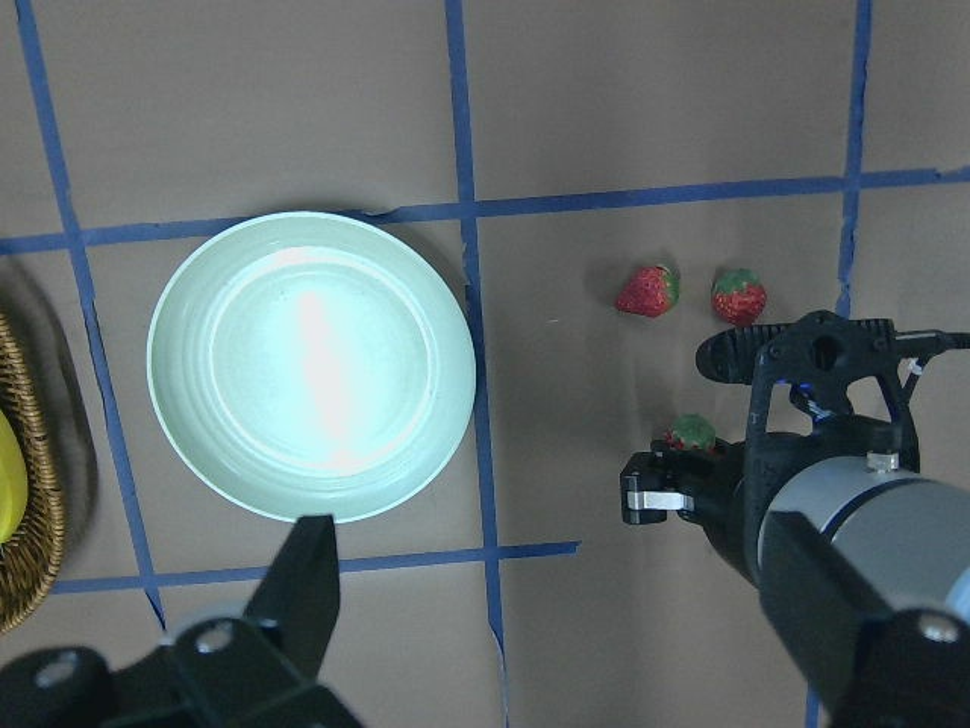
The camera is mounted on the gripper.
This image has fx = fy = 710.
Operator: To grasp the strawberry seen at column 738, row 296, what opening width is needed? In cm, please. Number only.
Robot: 3.1
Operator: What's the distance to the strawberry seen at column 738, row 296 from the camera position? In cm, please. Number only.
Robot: 42.6
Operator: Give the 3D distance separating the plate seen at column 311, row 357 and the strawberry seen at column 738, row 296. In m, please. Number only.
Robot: 0.265
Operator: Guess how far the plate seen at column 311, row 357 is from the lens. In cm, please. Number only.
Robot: 44.5
